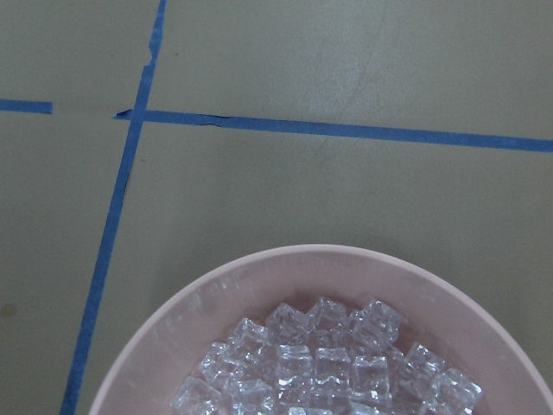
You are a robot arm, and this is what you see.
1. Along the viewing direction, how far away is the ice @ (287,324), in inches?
Maybe 9.2 in.
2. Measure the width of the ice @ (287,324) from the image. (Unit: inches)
About 1.0 in.
